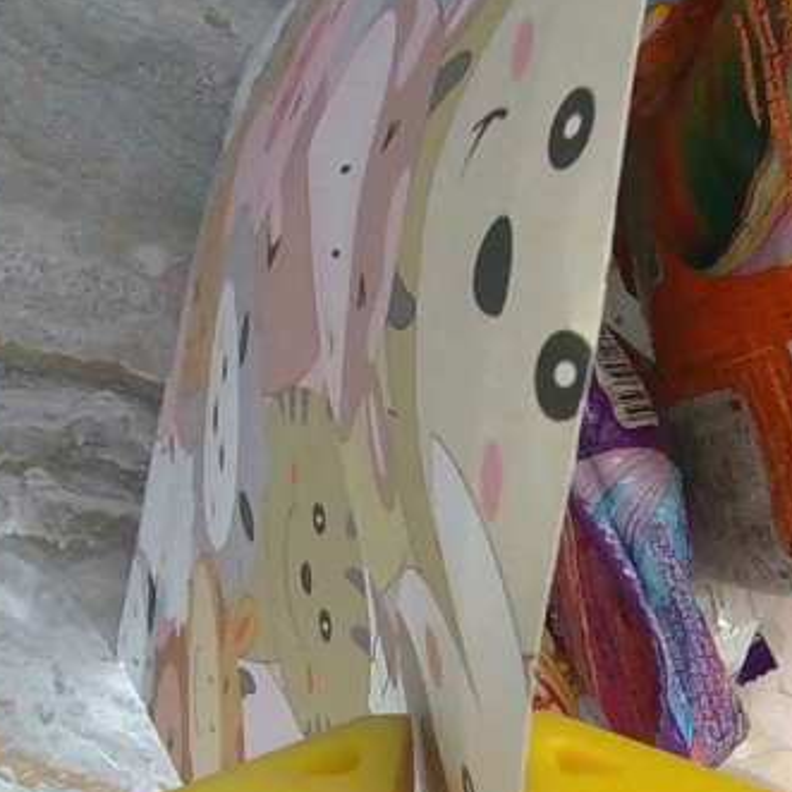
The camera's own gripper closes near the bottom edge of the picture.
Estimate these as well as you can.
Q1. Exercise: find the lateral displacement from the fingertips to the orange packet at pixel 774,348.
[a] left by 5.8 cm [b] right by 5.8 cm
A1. [b] right by 5.8 cm

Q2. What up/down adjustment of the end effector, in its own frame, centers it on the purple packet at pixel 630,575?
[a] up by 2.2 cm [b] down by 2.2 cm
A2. [b] down by 2.2 cm

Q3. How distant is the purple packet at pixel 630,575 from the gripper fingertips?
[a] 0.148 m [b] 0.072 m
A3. [b] 0.072 m

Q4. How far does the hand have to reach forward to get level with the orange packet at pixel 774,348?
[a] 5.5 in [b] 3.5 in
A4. [b] 3.5 in

